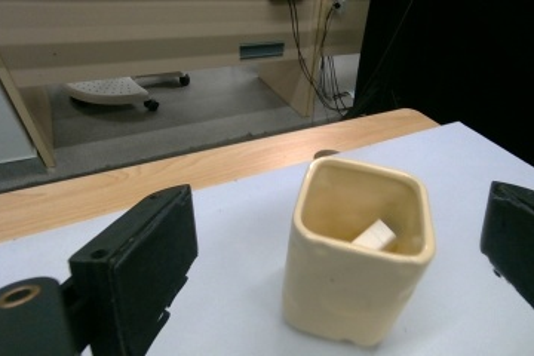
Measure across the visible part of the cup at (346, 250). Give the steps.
Physical size ≈ 7.7 cm
Opposite edges: (289, 233), (423, 273)
Size in pixels = √((423 − 289)² + (273 − 233)²) = 140 px
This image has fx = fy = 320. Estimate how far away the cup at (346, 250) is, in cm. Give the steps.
Distance from the camera = focal length × physical size / size in pixels = 320 × 7.7 / 140 = 17.6 cm
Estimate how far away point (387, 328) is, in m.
0.223
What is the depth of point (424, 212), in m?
0.201
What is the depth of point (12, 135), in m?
1.116
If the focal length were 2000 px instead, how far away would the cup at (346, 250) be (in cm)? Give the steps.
Distance from the camera = focal length × physical size / size in pixels = 2000 × 7.7 / 140 = 110.0 cm
